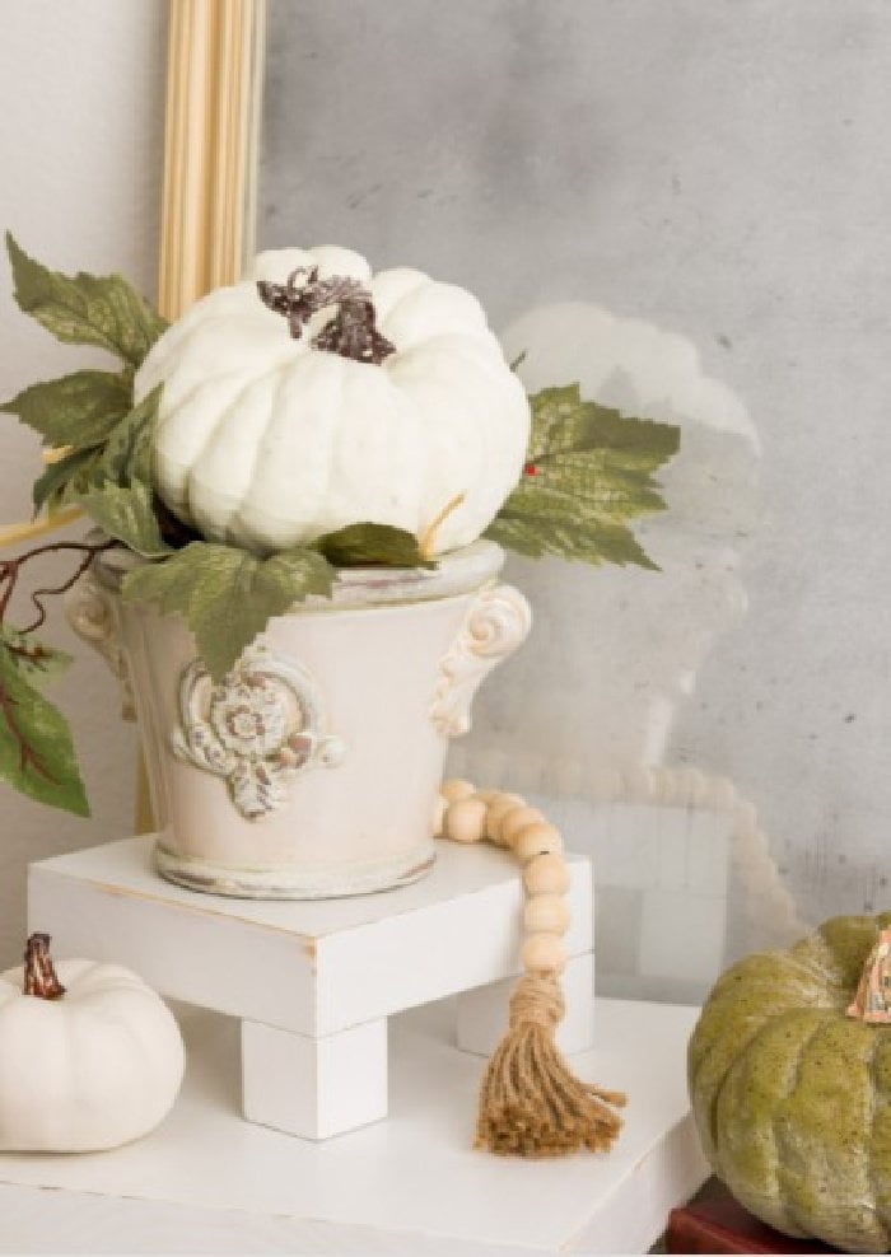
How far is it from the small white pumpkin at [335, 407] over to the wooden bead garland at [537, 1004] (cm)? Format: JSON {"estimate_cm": 24.5}
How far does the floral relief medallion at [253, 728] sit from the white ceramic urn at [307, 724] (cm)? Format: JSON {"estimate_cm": 2.0}
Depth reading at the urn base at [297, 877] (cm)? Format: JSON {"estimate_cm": 118.8}
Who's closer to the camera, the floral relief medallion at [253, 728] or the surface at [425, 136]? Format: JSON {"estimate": "floral relief medallion at [253, 728]"}
